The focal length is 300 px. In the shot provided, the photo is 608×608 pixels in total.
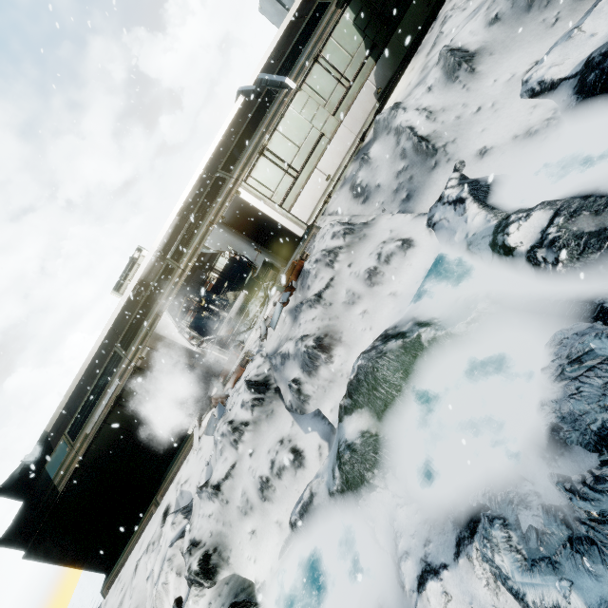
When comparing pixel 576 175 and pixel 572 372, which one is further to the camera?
pixel 576 175

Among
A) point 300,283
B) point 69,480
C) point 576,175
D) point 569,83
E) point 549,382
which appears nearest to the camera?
point 549,382

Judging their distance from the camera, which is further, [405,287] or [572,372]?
[405,287]

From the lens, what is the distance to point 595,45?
4.88m

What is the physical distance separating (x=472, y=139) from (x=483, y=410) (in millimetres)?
5510

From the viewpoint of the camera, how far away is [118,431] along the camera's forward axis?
33.4 ft

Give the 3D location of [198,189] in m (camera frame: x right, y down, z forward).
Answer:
(-4.19, -4.53, 12.03)

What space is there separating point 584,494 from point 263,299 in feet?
31.8

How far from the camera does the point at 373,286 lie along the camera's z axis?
21.7ft

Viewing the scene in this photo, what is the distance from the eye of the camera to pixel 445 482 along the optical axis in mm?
3812

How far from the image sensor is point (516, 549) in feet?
8.80

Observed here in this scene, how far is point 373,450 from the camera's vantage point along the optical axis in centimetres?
461

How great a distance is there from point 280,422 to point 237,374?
3.04m

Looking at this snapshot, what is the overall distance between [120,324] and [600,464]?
44.4ft

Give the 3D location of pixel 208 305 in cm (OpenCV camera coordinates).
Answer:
(-534, 8, 1700)

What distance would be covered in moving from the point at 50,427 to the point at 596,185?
1771 cm

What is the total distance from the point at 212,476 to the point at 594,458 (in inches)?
283

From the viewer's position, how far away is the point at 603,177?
3.92 m

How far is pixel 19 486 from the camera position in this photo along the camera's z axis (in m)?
11.9

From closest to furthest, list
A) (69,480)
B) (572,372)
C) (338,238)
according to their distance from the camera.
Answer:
(572,372) < (338,238) < (69,480)

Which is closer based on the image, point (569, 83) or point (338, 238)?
point (569, 83)

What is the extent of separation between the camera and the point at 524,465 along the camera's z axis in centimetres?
310

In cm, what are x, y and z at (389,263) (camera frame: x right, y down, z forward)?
(185, -87, 654)
